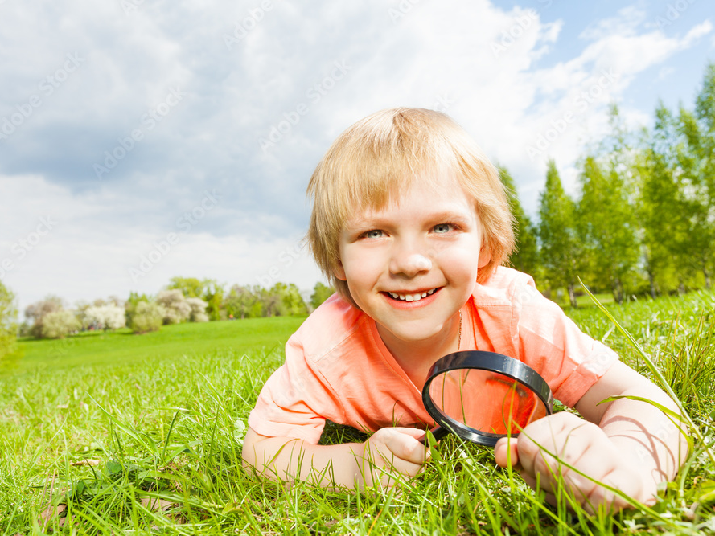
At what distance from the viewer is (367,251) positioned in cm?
198

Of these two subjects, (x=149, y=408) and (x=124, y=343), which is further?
(x=124, y=343)

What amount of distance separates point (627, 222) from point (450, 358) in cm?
3301

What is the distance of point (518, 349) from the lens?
2303mm

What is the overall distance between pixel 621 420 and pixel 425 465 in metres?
0.73

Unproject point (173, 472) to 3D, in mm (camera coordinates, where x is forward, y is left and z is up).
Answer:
(1967, 843, -934)

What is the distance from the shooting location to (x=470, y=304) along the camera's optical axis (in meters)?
2.42

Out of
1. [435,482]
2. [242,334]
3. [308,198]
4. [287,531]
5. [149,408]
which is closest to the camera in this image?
[287,531]

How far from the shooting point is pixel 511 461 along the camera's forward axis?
1353mm

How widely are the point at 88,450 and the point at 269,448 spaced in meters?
1.47

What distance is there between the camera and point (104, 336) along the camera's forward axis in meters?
44.5

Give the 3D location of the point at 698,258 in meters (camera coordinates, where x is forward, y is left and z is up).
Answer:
(25.99, -20.25, 0.58)

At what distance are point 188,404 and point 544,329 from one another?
2.61 metres

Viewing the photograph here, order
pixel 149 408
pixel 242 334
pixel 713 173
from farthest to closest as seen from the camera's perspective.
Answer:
pixel 242 334, pixel 713 173, pixel 149 408

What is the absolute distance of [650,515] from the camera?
3.75 feet

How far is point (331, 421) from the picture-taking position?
2.71m

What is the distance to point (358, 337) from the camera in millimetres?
2416

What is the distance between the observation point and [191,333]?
4147 centimetres

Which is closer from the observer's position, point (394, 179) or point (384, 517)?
point (384, 517)

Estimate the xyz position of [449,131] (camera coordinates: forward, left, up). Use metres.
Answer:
(2.27, -0.48, 0.72)

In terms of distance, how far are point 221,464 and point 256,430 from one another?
0.21m

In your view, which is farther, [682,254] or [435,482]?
[682,254]

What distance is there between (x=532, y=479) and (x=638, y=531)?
0.95 ft
